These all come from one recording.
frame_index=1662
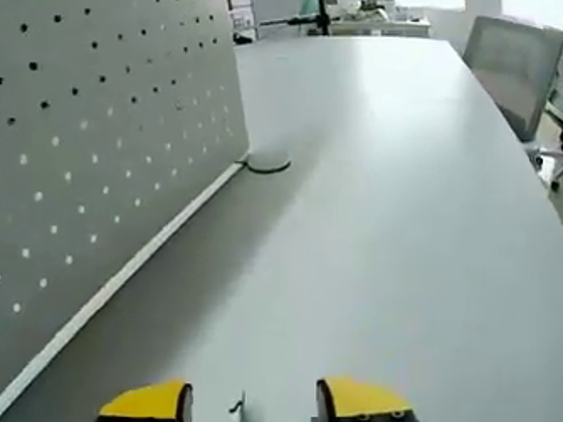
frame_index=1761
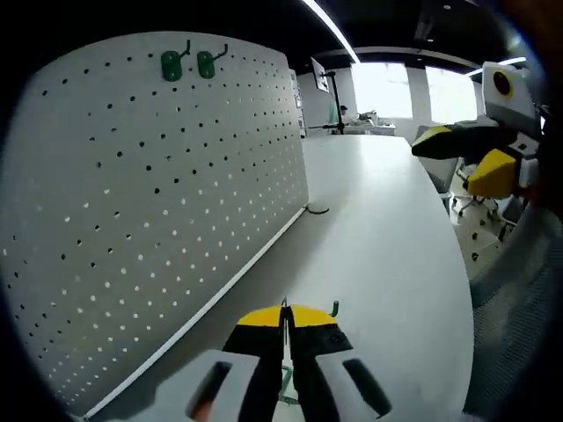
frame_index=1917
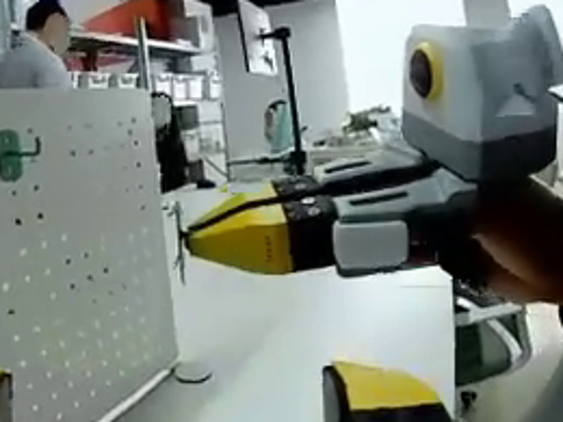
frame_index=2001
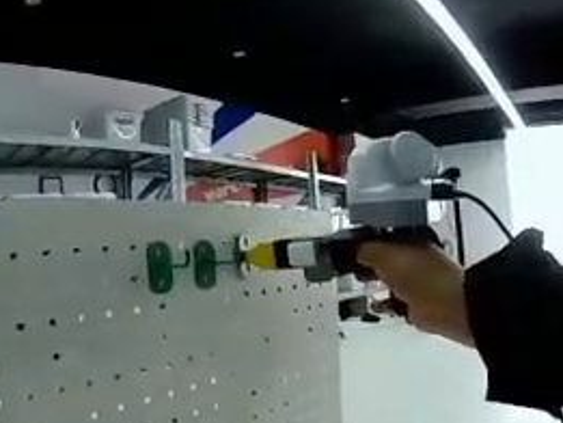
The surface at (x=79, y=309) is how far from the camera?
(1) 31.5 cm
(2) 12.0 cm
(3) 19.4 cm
(1)
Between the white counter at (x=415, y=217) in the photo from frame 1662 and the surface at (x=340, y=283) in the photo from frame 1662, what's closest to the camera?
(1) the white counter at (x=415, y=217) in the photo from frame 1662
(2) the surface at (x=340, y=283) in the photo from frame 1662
(2)
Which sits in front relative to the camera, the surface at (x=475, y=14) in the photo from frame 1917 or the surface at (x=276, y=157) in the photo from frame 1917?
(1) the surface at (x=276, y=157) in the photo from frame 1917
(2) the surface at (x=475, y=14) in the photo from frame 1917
(1)
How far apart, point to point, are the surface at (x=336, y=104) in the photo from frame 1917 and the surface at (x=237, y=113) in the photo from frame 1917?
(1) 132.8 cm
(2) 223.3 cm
(1)
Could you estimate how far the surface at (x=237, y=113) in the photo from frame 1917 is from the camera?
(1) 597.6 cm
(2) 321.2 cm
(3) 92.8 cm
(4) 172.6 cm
(1)
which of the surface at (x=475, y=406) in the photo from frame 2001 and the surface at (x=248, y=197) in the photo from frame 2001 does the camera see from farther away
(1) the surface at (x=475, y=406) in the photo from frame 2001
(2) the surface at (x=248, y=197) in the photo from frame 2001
(2)
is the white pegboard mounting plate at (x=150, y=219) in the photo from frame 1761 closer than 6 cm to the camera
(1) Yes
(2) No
(2)
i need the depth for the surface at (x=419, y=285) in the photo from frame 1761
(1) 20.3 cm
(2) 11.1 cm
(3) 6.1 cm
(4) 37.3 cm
(1)
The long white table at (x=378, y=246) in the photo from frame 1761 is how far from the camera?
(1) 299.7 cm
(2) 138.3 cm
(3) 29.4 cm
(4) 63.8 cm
(3)
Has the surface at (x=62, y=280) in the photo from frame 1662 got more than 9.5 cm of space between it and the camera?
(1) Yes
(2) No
(1)
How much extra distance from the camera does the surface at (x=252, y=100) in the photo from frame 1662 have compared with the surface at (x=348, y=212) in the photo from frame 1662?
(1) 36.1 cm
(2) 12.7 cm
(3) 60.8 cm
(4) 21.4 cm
(1)
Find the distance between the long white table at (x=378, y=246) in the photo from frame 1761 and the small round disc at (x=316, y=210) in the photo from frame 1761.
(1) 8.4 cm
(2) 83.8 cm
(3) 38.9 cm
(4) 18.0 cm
(4)
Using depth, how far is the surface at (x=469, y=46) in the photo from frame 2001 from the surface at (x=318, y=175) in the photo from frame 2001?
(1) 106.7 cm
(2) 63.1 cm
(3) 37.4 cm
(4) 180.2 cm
(4)
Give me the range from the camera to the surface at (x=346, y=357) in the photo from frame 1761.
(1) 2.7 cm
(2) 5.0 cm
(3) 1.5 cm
(2)
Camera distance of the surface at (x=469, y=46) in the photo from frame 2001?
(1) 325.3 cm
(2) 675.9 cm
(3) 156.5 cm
(1)
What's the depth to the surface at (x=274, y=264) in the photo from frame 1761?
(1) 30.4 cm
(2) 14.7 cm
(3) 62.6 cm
(1)
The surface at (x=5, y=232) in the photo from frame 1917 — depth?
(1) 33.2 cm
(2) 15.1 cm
(1)
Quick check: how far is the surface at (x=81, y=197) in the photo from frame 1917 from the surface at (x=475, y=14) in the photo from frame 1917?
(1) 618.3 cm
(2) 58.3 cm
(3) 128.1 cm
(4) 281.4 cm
(1)
